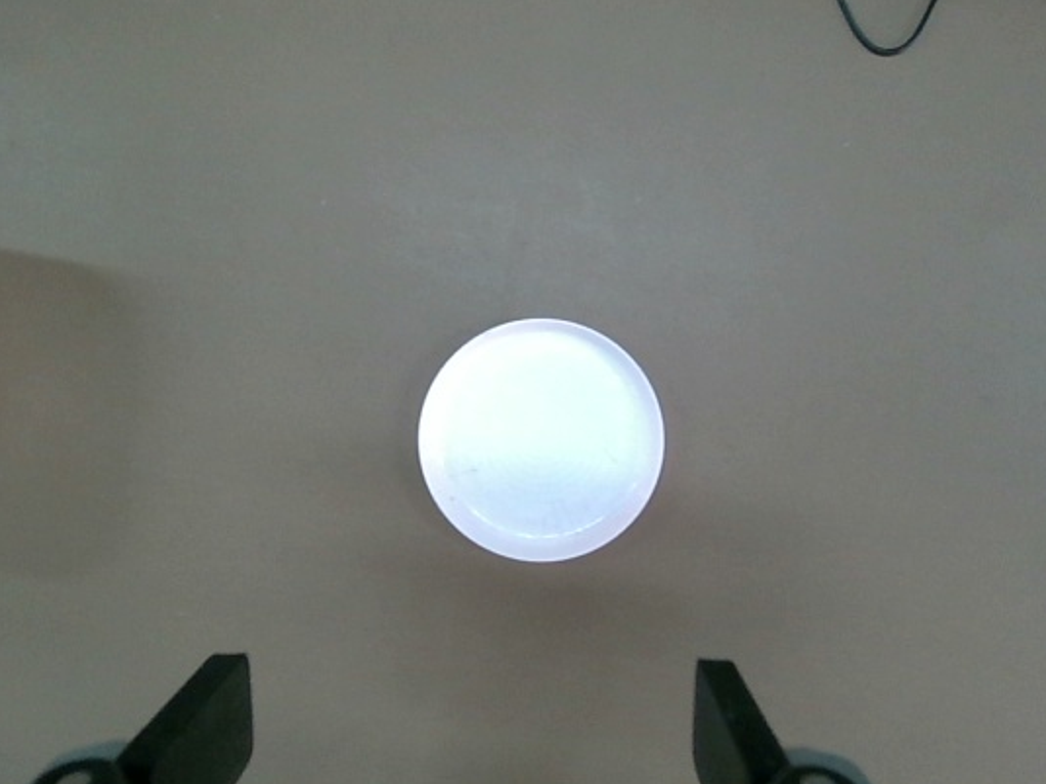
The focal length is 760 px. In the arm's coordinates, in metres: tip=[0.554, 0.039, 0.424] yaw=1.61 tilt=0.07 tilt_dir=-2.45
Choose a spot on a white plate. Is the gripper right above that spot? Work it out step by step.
White plate: at (538, 419)
Going straight down, the gripper lands at: (534, 447)
Gap right in the picture ≈ 0.003 m
Gap up in the picture ≈ 0.022 m
Picture right, in the arm's axes = (cos(yaw), sin(yaw)) = (cos(1.61), sin(1.61)) = (-0.039, 0.999)
Picture up, in the arm's axes = (-sin(yaw), cos(yaw)) = (-0.999, -0.039)
Move = gap right × picture right + gap up × picture up = 0.003 × (-0.039, 0.999) + 0.022 × (-0.999, -0.039) = (-0.022, 0.002) m
Goal = tip + move = (0.554, 0.039) + (-0.022, 0.002) = (0.532, 0.041) m
Length of the move = √((-0.022)² + 0.002²) = 0.022 m
Lined up (within 0.02 m)? 0.022 ≥ 0.02, so no
